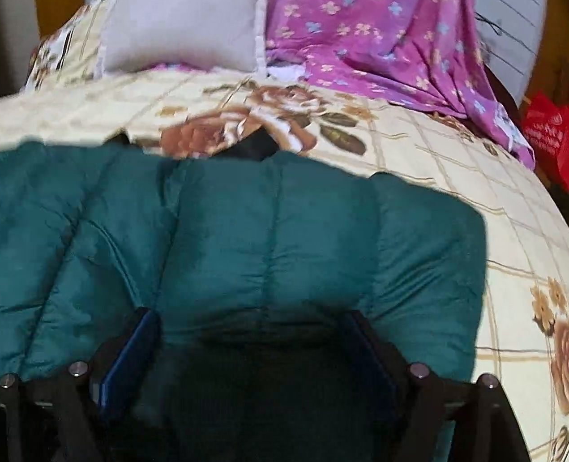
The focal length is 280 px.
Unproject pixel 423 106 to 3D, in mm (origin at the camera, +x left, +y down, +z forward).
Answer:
(-378, -326, 605)

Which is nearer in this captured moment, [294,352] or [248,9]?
[294,352]

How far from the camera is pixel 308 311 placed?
0.112m

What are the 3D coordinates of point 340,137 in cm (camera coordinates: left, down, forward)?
(-7.3, -11.7, 32.7)

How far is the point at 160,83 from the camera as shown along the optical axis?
402 mm

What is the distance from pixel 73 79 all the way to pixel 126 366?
753mm

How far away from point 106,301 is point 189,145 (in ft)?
0.710

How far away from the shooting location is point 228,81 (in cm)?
41.8

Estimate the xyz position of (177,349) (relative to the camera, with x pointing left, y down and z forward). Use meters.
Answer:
(0.041, 0.047, 0.095)

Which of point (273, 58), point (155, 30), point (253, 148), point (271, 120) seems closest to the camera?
point (253, 148)

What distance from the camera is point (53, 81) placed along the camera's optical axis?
0.464m

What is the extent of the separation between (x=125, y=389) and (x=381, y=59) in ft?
2.648

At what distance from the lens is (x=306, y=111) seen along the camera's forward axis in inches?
14.46

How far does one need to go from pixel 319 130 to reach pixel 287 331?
0.927 ft

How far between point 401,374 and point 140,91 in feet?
1.646

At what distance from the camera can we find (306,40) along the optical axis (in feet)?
2.063

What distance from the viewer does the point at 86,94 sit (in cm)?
37.0

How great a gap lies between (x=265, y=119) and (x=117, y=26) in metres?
0.495

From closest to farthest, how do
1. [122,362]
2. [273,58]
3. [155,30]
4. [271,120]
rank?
[122,362] → [271,120] → [155,30] → [273,58]

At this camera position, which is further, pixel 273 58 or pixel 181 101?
pixel 273 58

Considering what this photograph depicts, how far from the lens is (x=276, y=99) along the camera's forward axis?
0.387 m

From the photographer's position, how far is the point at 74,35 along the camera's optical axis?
0.477 m

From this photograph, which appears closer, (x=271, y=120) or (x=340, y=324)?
(x=340, y=324)
